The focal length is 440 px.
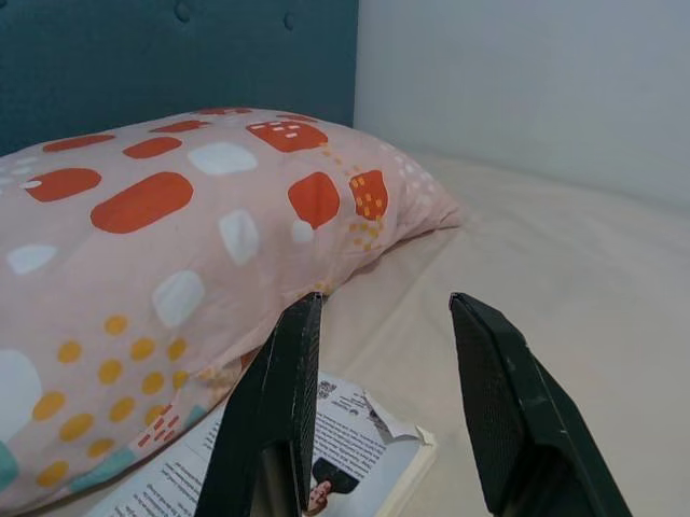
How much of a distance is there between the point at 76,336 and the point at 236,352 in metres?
0.12

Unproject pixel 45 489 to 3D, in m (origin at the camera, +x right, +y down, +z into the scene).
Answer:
(-0.168, 0.133, 0.248)

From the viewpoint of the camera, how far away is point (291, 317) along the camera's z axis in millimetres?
94

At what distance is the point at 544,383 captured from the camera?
0.247 feet

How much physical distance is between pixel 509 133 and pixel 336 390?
2.243ft

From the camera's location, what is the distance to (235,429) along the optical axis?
2.74 inches

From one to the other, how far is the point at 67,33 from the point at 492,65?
2.217ft

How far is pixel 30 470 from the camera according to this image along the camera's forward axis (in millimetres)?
240

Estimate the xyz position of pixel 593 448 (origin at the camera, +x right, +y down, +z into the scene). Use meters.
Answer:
(0.038, 0.029, 0.066)

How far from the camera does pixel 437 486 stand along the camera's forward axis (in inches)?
10.73

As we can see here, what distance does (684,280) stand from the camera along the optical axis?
51.0 centimetres

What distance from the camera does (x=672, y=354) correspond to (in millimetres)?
392

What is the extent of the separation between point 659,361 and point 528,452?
1.338 ft

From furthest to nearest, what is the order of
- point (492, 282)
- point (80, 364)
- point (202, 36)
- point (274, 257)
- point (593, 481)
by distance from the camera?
point (202, 36) → point (492, 282) → point (274, 257) → point (80, 364) → point (593, 481)

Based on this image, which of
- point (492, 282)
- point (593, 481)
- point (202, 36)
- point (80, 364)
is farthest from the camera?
point (202, 36)

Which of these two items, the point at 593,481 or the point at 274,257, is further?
the point at 274,257

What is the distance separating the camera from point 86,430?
259mm

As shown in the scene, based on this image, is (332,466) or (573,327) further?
(573,327)

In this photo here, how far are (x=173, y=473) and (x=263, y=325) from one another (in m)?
0.13

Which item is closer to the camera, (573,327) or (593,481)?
(593,481)

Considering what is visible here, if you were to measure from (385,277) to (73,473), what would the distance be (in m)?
0.34

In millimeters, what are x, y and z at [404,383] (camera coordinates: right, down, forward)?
(50, 104, 353)

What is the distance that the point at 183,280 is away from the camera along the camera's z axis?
30.7cm
